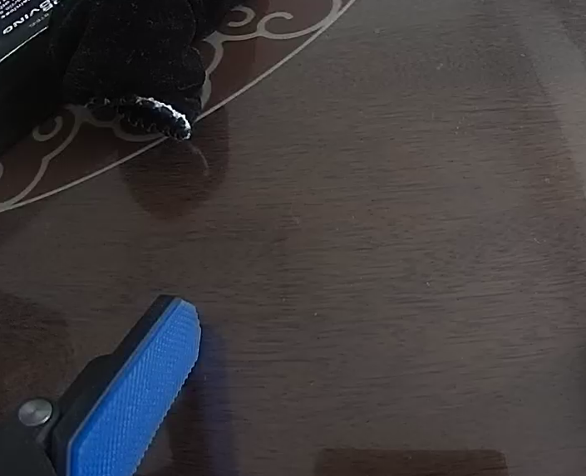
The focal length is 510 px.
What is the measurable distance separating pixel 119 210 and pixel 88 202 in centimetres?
1.3

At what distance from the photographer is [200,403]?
4.71 inches

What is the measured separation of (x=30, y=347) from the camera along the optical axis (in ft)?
0.443

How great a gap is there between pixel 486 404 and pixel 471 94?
0.313 feet

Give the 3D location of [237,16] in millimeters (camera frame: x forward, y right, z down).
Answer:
(189, -25, -86)

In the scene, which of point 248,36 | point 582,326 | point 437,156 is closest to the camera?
point 582,326

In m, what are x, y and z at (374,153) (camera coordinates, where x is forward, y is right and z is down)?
(0.145, 0.023, -0.024)

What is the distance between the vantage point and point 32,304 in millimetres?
142

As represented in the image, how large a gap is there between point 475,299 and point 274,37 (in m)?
0.118

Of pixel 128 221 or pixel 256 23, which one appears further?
pixel 256 23

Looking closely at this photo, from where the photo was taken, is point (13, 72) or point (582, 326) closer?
point (582, 326)

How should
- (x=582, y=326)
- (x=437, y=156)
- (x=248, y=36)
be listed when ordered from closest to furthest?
(x=582, y=326), (x=437, y=156), (x=248, y=36)

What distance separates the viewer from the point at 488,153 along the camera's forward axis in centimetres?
13.7

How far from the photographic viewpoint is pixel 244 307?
5.10 inches

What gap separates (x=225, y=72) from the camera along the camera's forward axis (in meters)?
0.173

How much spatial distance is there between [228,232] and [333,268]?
0.032 meters

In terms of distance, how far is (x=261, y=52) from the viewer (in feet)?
0.574

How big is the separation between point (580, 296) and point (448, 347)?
1.42 inches

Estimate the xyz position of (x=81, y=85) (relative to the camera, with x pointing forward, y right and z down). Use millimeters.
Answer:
(145, -68, -43)

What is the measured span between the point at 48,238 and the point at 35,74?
0.195ft

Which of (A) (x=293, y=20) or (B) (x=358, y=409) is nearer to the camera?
(B) (x=358, y=409)

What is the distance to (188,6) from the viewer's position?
0.508 feet

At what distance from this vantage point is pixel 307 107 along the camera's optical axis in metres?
0.158
